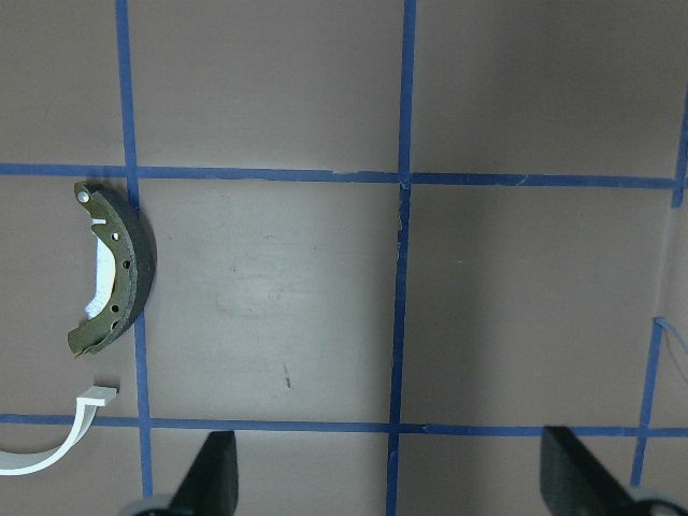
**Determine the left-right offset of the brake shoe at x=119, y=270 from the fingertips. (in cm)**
21.3 cm to the left or so.

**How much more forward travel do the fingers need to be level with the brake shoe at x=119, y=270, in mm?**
Looks like 277 mm.

